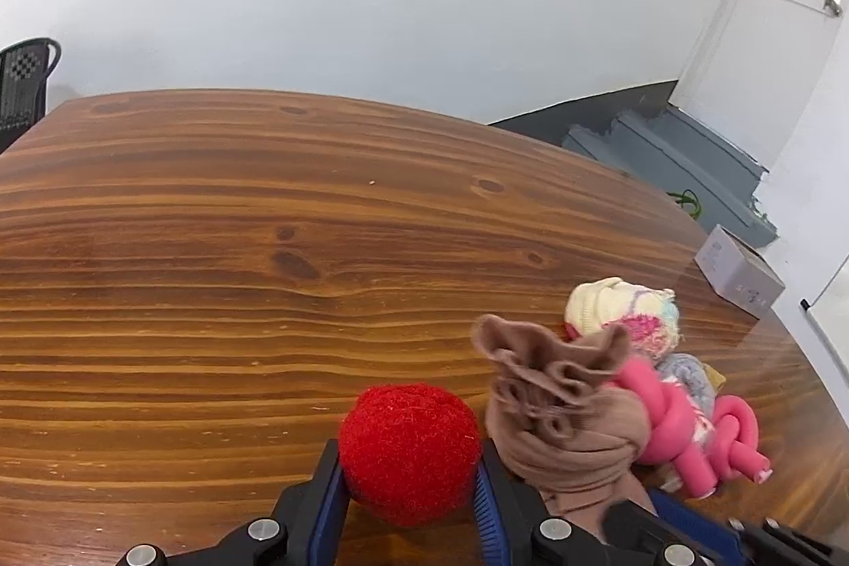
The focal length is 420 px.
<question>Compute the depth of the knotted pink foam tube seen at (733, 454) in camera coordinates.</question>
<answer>180 mm</answer>
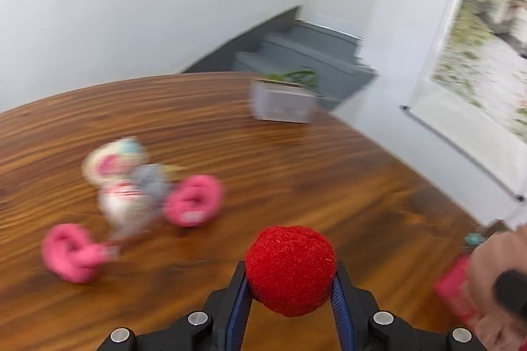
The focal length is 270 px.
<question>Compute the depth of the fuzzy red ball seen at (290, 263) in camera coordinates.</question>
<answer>103 mm</answer>
